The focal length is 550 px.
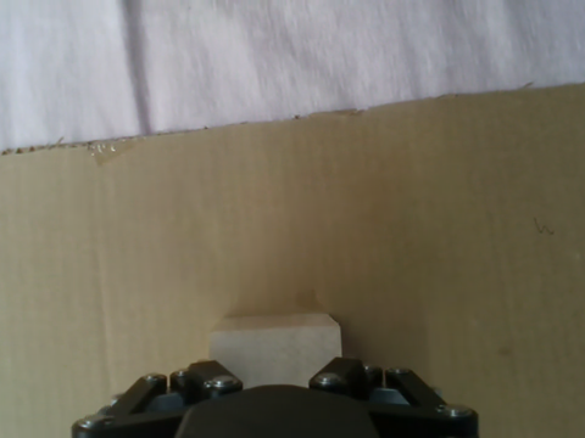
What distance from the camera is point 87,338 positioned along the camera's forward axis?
0.301 metres

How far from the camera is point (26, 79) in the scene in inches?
12.52

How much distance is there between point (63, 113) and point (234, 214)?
0.379 feet

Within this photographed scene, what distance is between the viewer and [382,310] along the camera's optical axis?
0.306 meters

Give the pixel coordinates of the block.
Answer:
(274, 341)

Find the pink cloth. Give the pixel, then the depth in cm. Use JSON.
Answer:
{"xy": [256, 61], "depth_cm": 32.3}

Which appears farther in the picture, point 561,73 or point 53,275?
point 561,73

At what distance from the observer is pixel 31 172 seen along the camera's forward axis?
0.310 metres

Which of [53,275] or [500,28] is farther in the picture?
[500,28]

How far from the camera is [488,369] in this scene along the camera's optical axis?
305 mm

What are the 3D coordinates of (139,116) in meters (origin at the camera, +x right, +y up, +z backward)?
(-0.089, 0.060, -0.317)

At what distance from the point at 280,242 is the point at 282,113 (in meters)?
0.076

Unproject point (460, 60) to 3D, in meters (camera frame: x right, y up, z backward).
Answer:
(0.099, 0.094, -0.326)

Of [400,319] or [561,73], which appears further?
[561,73]

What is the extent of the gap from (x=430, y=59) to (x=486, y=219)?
100mm

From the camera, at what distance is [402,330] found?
306mm

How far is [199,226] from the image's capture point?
12.14 inches

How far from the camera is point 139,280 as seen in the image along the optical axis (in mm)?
305

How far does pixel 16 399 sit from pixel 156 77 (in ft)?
0.638
